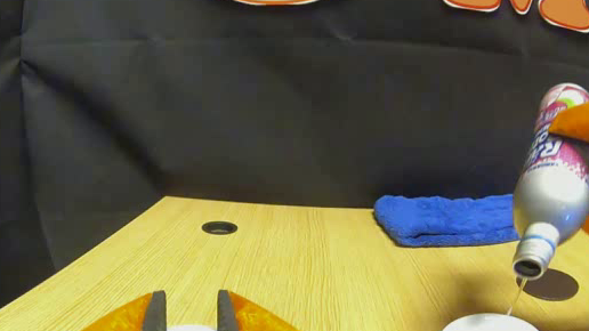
Depth estimate for the counter at x=321, y=275, please. Answer in metres. Answer: 0.434 meters
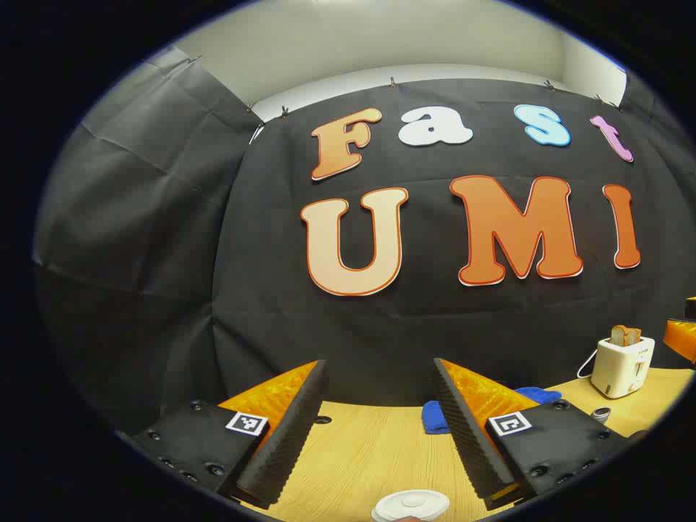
Depth estimate for pixel x=297, y=373, please. Answer in metres. Answer: 0.123 meters
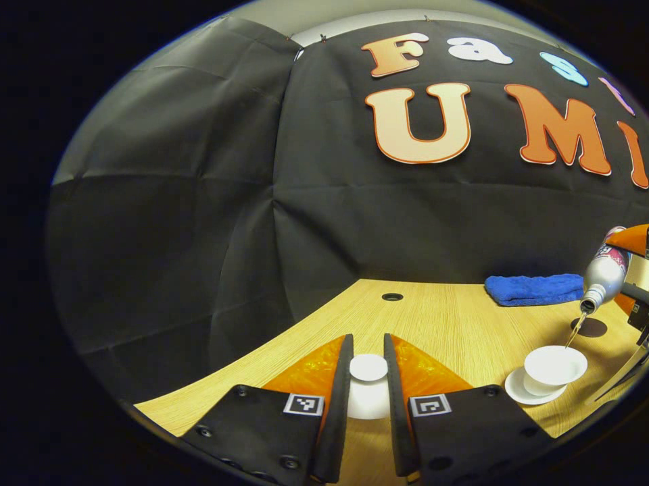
Depth estimate for the desk at x=459, y=320, please. Answer in metres. Answer: 0.352 meters
